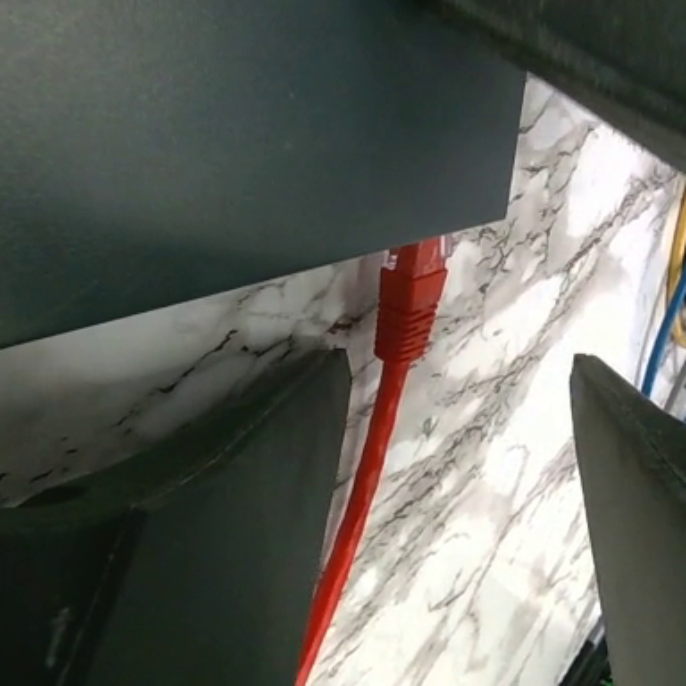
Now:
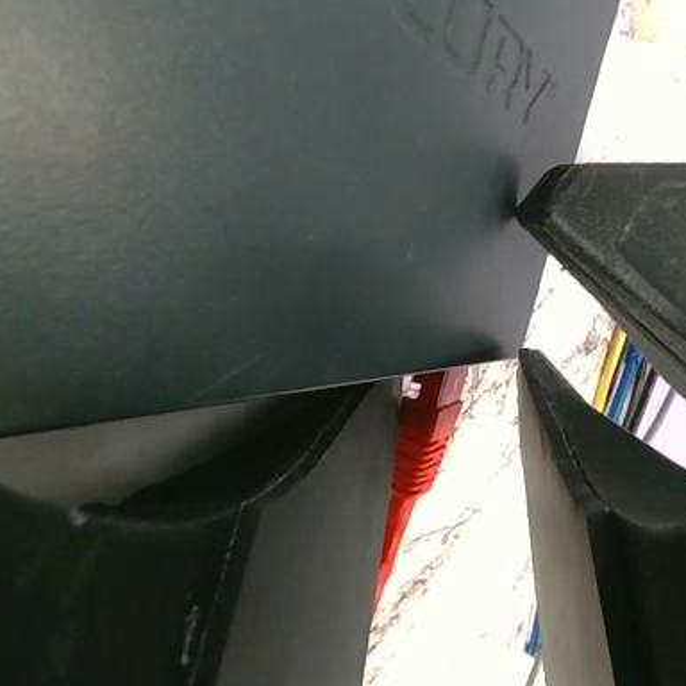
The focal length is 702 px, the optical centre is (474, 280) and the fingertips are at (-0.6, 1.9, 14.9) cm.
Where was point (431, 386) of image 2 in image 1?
[405, 258]
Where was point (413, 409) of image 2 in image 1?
[391, 280]
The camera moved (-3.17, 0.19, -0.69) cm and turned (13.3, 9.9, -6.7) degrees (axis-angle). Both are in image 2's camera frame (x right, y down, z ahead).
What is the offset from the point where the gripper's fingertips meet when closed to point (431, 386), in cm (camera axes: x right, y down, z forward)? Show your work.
In image 1: (405, 258)
Lens distortion: small
Without the rotation = (405, 258) rotated by (-13.3, -9.9, 6.7) degrees = (270, 409)
Disparity in x = 270 - 431 = -161 px
Pixels from centre = 270 - 474 = -204 px
Depth = (focal length × move right - pixels from centre × move ahead) / disparity = (702 × (-3.17) - (-204) × (-0.69)) / (-161) = (-2225.34 - 140.76) / (-161) = -2366.1 / (-161) = 14.7 cm
Right of the camera = (x - centre x) × depth / focal length = (431 - 474) × 14.7 / 702 = -0.9 cm
Down from the camera = (y - centre y) × depth / focal length = (386 - 280) × 14.7 / 702 = 2.2 cm
From the fingertips = (right, down, depth) - fingertips = (-0.9, 2.2, 14.7) - (-0.6, 1.9, 14.9) = (-0.3, 0.3, -0.2) cm
Between the fingers? yes
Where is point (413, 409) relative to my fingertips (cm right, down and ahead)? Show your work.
In image 1: (391, 280)
Lens distortion: small
Without the rotation = (391, 280) rotated by (-13.3, -9.9, 6.7) degrees = (251, 431)
Disparity in x = 251 - 413 = -162 px
Pixels from centre = 251 - 474 = -223 px
Depth = (focal length × move right - pixels from centre × move ahead) / disparity = (702 × (-3.17) - (-223) × (-0.69)) / (-162) = (-2225.34 - 153.87) / (-162) = -2379.21 / (-162) = 14.7 cm
Right of the camera = (x - centre x) × depth / focal length = (413 - 474) × 14.7 / 702 = -1.3 cm
Down from the camera = (y - centre y) × depth / focal length = (409 - 280) × 14.7 / 702 = 2.7 cm
From the fingertips = (right, down, depth) - fingertips = (-1.3, 2.7, 14.7) - (-0.6, 1.9, 14.9) = (-0.7, 0.8, -0.2) cm
Between the fingers? yes
